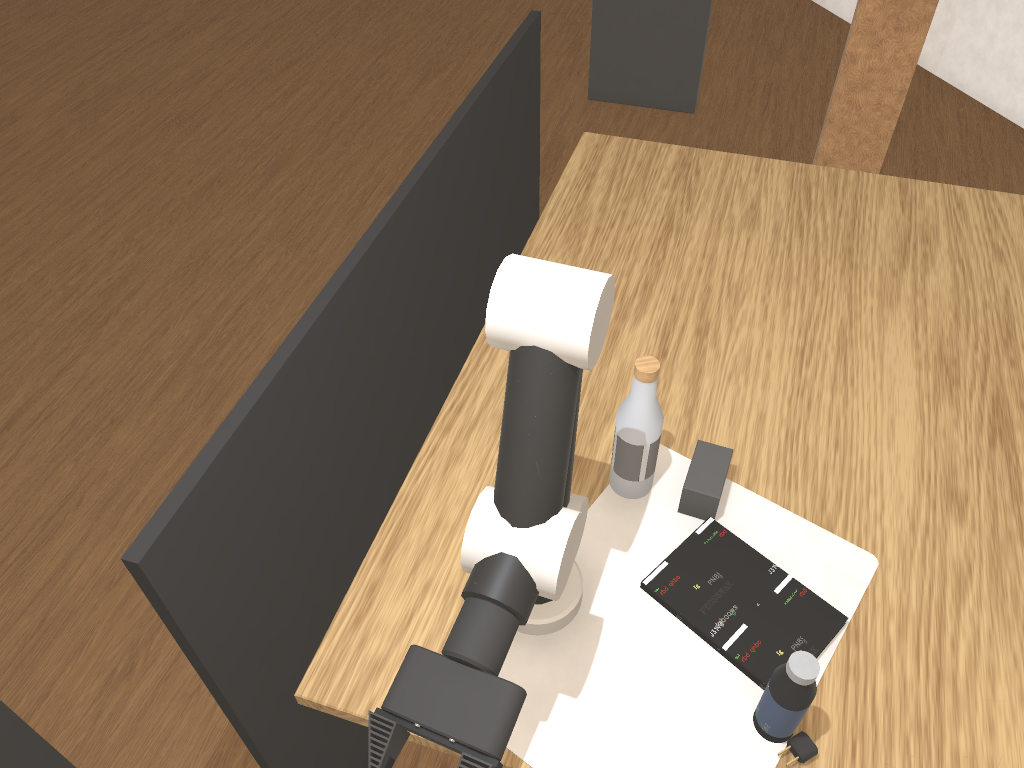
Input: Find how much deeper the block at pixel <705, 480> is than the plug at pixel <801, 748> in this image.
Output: 19.9cm.
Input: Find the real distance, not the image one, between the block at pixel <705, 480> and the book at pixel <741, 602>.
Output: 16.1cm.
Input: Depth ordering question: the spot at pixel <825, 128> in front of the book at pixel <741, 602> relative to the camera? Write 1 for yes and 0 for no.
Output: 0
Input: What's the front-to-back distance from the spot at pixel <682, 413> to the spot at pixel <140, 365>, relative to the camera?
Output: 128.9cm.
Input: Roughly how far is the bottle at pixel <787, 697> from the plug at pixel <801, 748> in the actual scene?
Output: 9.5cm.
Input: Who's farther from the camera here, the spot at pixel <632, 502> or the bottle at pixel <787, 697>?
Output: The spot at pixel <632, 502>.
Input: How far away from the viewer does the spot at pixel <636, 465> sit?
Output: 107.3cm.
